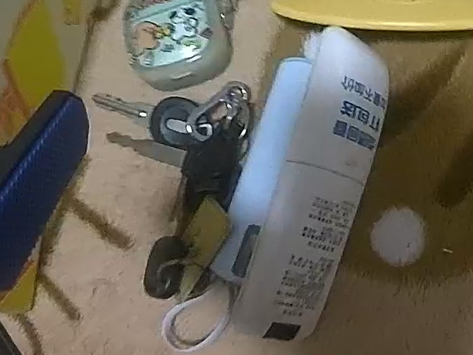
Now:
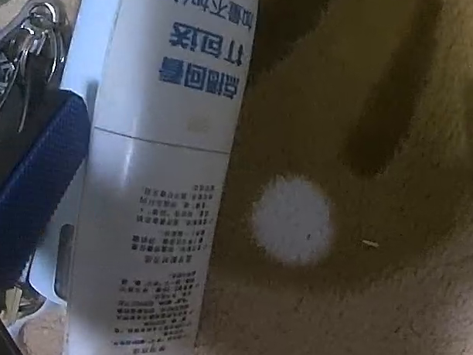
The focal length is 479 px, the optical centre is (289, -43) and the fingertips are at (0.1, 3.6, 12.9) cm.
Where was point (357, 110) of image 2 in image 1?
[445, 165]
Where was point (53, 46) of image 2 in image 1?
[244, 115]
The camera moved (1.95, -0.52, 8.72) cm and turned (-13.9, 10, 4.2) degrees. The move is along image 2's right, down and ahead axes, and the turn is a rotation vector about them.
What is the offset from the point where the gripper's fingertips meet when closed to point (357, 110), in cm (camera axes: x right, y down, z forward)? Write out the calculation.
Same point in image 1: (445, 165)
Lens distortion: too large to triangulate
Depth by eye ≈ 13.7 cm
Right of the camera ≈ 2.0 cm
Down from the camera ≈ 4.6 cm
Offset = (right, down, depth) - fingertips = (2.0, 4.6, 13.7) - (0.1, 3.6, 12.9) = (1.9, 1.0, 0.8) cm
Between the fingers? maybe
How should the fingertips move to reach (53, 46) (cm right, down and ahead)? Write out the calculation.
Same point in image 1: (244, 115)
Lens distortion: too large to triangulate
Depth by eye ≈ 14.0 cm
Right of the camera ≈ -7.7 cm
Down from the camera ≈ 2.9 cm
Offset = (right, down, depth) - fingertips = (-7.7, 2.9, 14.0) - (0.1, 3.6, 12.9) = (-7.8, -0.7, 1.1) cm
Between the fingers? no
